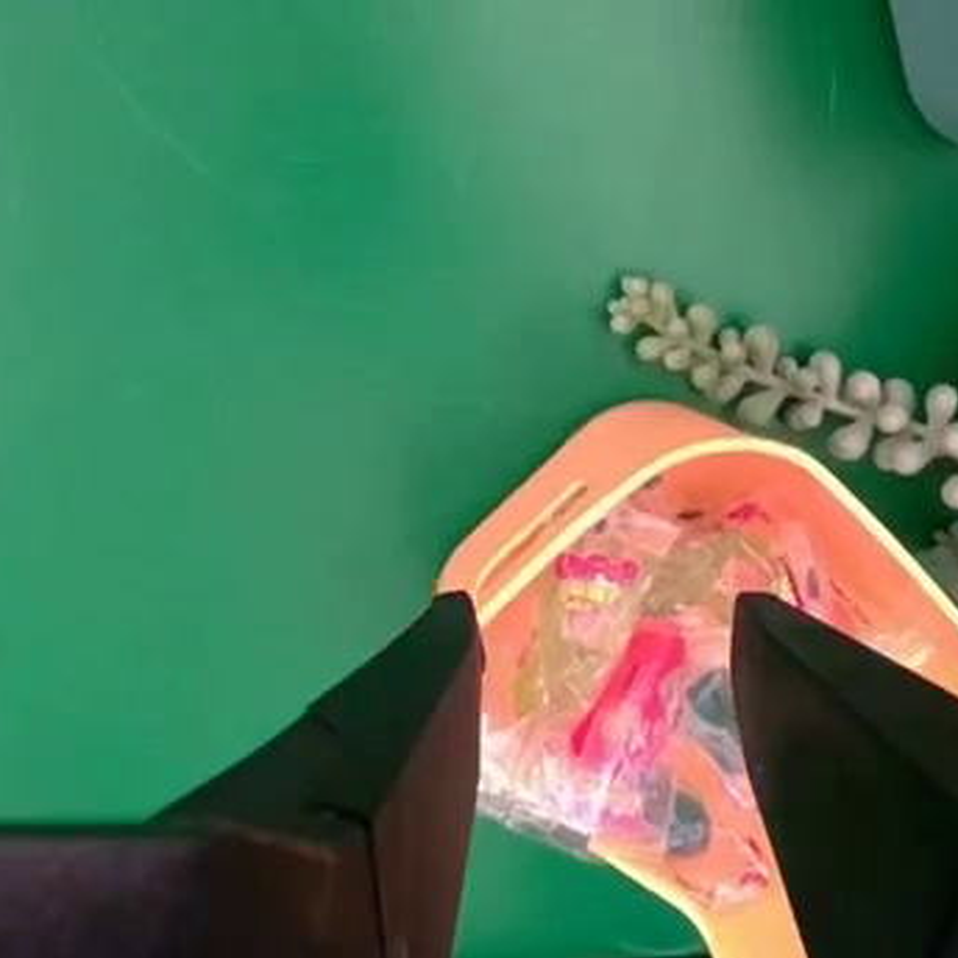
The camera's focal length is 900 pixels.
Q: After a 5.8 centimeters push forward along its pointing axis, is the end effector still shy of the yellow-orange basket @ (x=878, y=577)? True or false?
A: true
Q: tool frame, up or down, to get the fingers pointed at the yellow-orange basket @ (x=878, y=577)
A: down
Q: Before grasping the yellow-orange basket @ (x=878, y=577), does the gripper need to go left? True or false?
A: false
